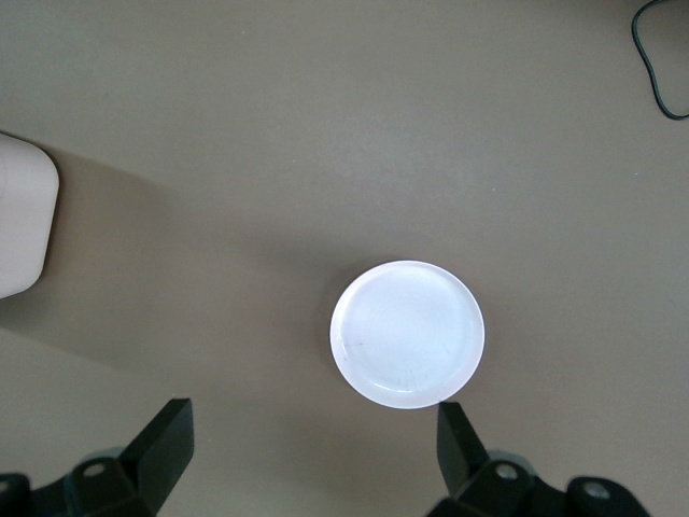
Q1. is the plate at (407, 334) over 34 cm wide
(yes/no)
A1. No.

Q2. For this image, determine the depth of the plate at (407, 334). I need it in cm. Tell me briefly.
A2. The camera is separated from the plate at (407, 334) by 51.2 cm.

